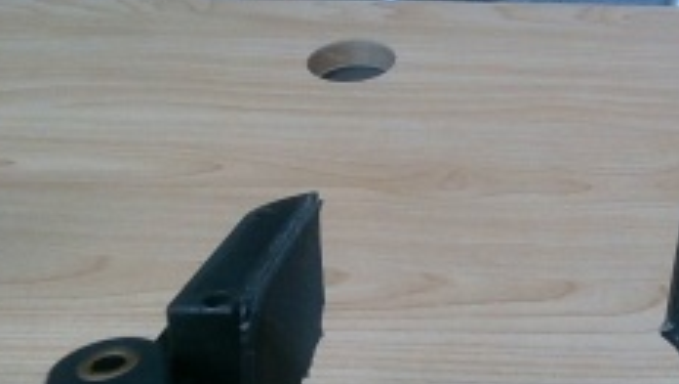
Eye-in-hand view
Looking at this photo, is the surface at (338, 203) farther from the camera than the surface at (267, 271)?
Yes.
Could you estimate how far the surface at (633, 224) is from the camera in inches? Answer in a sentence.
Seen from the camera, the surface at (633, 224) lies at a depth of 9.4 inches.
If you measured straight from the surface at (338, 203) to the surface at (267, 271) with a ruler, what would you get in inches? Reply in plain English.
Straight-line distance, the surface at (338, 203) to the surface at (267, 271): 7.5 inches.
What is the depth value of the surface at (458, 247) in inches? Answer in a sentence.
Relative to the camera, the surface at (458, 247) sits at a depth of 9.4 inches.
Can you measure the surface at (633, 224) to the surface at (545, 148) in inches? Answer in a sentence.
The distance separating the surface at (633, 224) and the surface at (545, 148) is roughly 2.3 inches.
